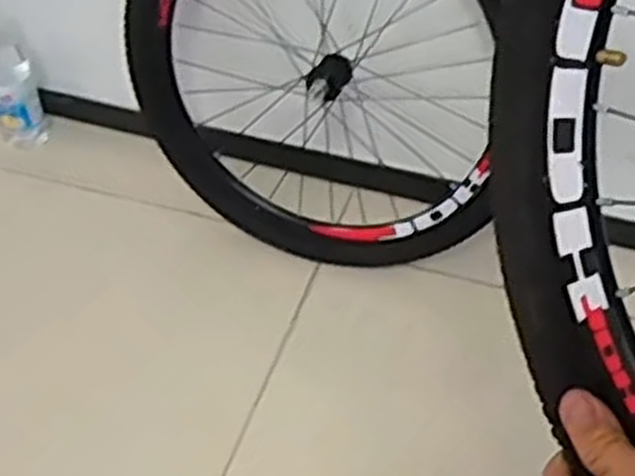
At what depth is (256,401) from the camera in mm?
1129

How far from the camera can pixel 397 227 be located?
1150mm

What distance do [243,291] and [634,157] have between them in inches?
21.51

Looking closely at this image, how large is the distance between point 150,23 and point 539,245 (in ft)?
2.551

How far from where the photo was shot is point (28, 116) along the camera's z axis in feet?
4.334

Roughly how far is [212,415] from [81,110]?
1.708 feet

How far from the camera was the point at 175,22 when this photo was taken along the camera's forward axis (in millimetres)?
1101

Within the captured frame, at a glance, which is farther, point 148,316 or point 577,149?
point 148,316

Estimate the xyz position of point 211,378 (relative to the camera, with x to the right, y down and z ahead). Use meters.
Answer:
(-0.132, 0.177, 1.161)

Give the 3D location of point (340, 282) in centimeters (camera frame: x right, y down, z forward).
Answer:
(3.1, 5.8, 118.1)

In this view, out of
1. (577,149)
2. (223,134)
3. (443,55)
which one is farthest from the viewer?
(223,134)

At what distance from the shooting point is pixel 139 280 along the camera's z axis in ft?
4.055

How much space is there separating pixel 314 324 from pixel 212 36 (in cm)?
38.3

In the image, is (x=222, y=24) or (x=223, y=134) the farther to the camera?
(x=223, y=134)

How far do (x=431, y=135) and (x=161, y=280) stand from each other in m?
0.419

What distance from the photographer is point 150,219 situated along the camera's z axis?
4.153ft

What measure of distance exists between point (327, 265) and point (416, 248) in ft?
0.410

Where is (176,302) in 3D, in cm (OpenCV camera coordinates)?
(-18.6, 8.5, 122.3)

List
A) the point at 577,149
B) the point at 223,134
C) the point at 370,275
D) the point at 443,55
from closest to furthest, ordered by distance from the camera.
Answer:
the point at 577,149, the point at 443,55, the point at 370,275, the point at 223,134

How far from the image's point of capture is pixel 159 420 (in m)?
1.144

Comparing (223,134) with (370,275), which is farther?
(223,134)

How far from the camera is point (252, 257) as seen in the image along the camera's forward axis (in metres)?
1.227

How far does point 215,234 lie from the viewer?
1.239m
